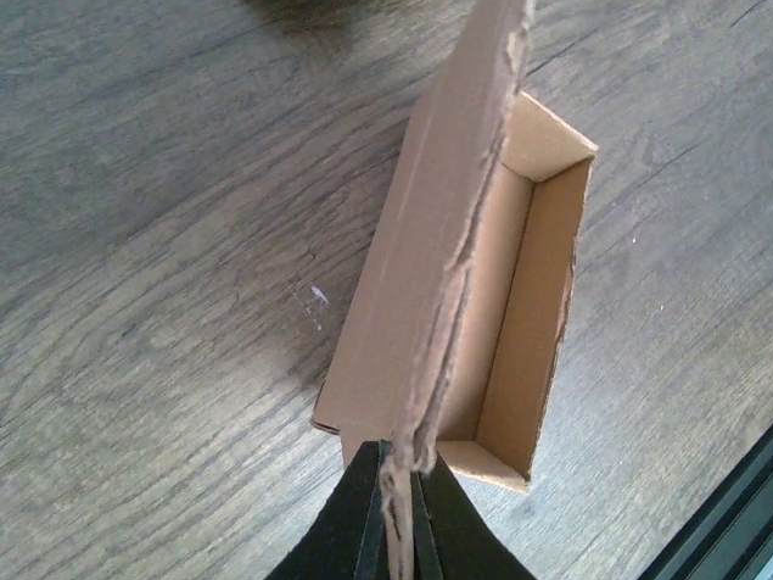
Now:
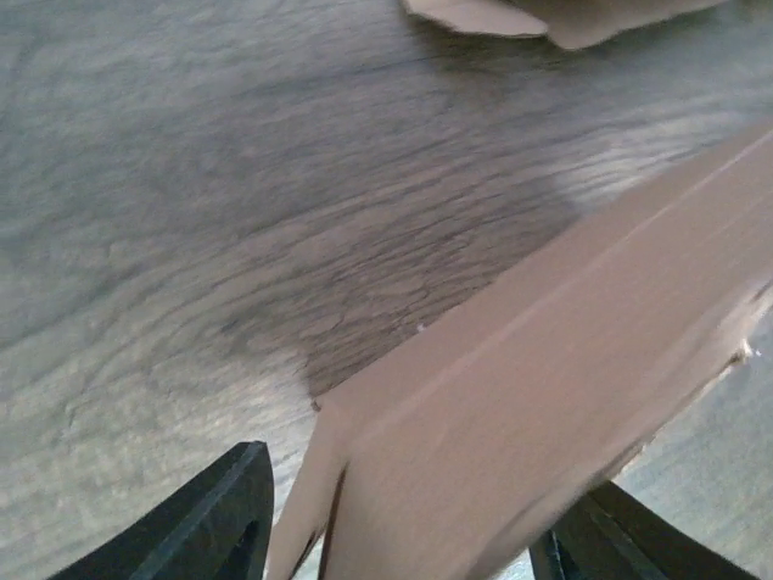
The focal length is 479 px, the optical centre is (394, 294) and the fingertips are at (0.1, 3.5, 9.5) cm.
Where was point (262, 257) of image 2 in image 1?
[144, 259]
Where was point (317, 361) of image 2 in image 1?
[222, 342]
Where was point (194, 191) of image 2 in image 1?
[57, 211]
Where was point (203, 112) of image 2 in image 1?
[44, 130]
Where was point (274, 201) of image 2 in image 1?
[143, 202]
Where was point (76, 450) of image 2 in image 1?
[8, 480]
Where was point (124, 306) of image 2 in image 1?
[18, 337]
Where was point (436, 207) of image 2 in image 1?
[304, 173]
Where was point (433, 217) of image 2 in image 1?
[304, 183]
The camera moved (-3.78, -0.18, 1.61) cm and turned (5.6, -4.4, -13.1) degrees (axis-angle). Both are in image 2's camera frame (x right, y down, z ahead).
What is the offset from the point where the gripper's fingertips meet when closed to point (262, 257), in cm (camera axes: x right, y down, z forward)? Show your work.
Match in image 1: (144, 259)
Lens distortion: small
Corrected for the turn = (144, 259) rotated by (-5.6, 4.4, 13.1) degrees = (199, 257)
Parallax in x = 199 - 262 = -63 px
Pixels from centre = 199 - 394 = -195 px
Depth = (focal length * move right - pixels from centre * move ahead) / parallax = (479 * (-3.78) - (-195) * 1.61) / (-63) = (-1810.62 - (-313.95)) / (-63) = -1496.67 / (-63) = 23.8 cm
Right of the camera = (x - centre x) * depth / focal length = (262 - 394) * 23.8 / 479 = -6.6 cm
Down from the camera = (y - centre y) * depth / focal length = (257 - 294) * 23.8 / 479 = -1.8 cm
From the fingertips = (right, down, depth) - fingertips = (-6.6, -1.8, 23.8) - (0.1, 3.5, 9.5) = (-6.7, -5.3, 14.3) cm
Would closing now pinch that exact spot? no
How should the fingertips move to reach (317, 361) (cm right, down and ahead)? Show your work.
Match in image 1: (222, 342)
Lens distortion: small
Corrected for the turn = (222, 342) rotated by (-5.6, 4.4, 13.1) degrees = (249, 352)
Parallax in x = 249 - 317 = -68 px
Pixels from centre = 249 - 394 = -145 px
Depth = (focal length * move right - pixels from centre * move ahead) / parallax = (479 * (-3.78) - (-145) * 1.61) / (-68) = (-1810.62 - (-233.45)) / (-68) = -1577.17 / (-68) = 23.2 cm
Right of the camera = (x - centre x) * depth / focal length = (317 - 394) * 23.2 / 479 = -3.7 cm
Down from the camera = (y - centre y) * depth / focal length = (361 - 294) * 23.2 / 479 = 3.2 cm
From the fingertips = (right, down, depth) - fingertips = (-3.7, 3.2, 23.2) - (0.1, 3.5, 9.5) = (-3.8, -0.3, 13.7) cm
Would closing now pinch that exact spot? no
